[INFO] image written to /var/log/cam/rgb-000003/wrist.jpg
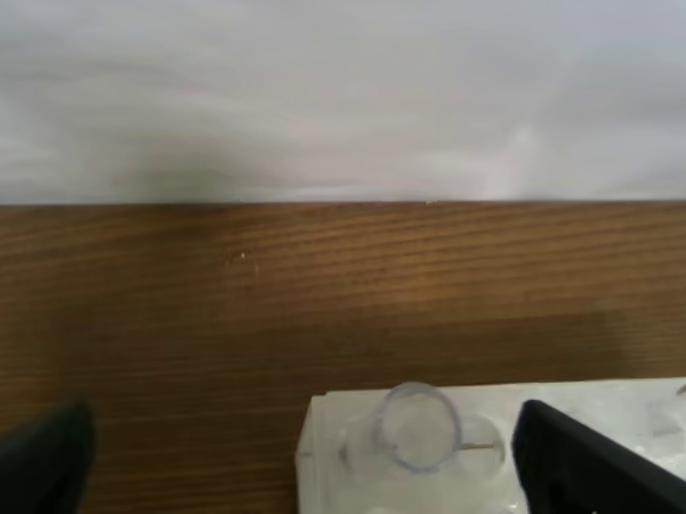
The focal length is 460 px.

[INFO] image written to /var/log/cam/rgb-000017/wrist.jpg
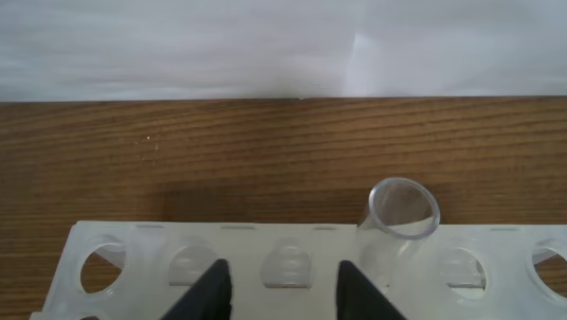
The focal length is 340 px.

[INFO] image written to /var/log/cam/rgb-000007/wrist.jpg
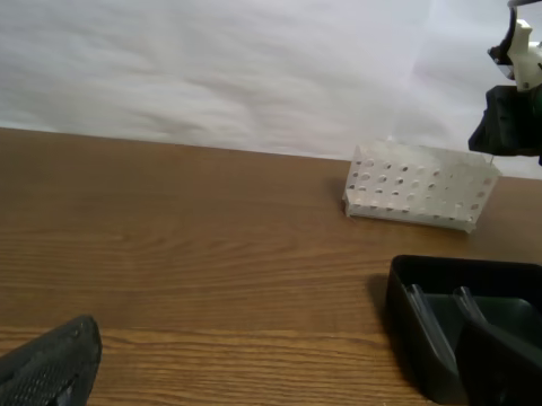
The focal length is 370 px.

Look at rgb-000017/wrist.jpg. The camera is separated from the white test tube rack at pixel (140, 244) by 0.12 meters.
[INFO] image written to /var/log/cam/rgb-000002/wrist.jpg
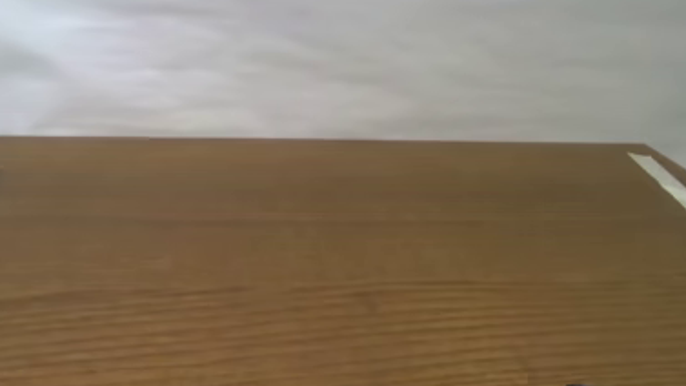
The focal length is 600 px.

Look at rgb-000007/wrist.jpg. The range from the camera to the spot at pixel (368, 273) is 0.40 meters.
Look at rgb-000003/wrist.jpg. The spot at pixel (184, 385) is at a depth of 0.22 meters.
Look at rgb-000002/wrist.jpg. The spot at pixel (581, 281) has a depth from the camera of 0.47 meters.
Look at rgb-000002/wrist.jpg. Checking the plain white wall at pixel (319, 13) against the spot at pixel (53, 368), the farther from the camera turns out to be the plain white wall at pixel (319, 13).
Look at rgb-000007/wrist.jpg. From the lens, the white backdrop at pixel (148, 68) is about 0.56 meters away.
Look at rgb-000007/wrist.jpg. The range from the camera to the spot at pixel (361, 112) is 0.62 meters.
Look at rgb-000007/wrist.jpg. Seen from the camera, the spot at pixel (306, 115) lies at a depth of 0.61 meters.
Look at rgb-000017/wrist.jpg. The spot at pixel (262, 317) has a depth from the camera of 0.11 meters.
